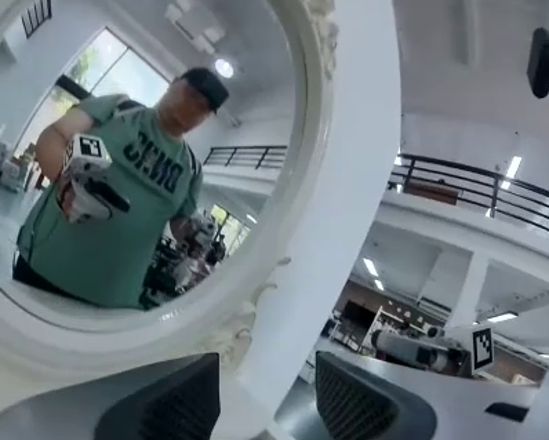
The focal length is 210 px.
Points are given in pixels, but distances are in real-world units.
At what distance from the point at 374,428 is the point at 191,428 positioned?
6.9cm

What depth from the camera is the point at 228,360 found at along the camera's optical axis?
33.9 centimetres

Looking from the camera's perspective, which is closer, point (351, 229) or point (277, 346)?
point (277, 346)

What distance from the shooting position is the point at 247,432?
25.2 centimetres

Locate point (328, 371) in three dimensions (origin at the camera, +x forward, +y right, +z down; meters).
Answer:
(0.071, 0.023, 0.063)

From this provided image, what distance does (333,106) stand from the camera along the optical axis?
39.7 centimetres

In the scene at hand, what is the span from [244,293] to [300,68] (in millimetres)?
423

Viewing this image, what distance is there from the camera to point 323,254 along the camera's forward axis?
622 mm

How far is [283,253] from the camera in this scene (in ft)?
1.287

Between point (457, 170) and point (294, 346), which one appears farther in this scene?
point (457, 170)

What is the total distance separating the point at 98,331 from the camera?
19.4cm

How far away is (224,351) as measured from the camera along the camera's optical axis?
0.327 metres

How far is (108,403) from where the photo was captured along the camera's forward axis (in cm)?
3.6

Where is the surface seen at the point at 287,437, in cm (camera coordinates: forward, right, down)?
(29.3, 2.9, 44.9)

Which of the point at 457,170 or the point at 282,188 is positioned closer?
the point at 282,188

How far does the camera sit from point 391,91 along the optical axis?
748mm

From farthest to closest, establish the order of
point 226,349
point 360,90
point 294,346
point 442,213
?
point 442,213, point 294,346, point 360,90, point 226,349

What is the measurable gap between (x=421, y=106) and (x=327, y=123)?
4737 millimetres

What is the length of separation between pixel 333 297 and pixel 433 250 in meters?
2.748

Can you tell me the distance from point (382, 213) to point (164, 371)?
315.7 centimetres

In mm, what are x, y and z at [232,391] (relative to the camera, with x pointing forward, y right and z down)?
(355, -93, 368)

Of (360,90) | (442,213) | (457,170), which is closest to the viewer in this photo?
(360,90)

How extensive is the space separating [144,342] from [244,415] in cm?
25.6
